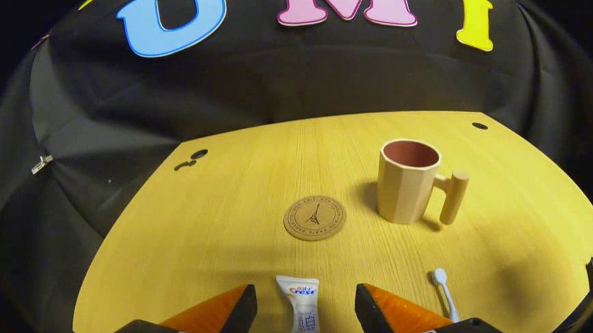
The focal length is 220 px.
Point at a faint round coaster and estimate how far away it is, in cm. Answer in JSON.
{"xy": [313, 220], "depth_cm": 30.6}
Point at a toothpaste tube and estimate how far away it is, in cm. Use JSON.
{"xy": [298, 288], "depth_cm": 21.3}
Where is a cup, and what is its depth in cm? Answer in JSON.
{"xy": [410, 159], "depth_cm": 27.0}
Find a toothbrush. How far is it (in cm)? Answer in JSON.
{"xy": [440, 276], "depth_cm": 19.6}
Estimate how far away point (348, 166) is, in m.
0.403
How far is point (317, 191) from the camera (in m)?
0.358
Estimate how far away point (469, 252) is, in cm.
21.7
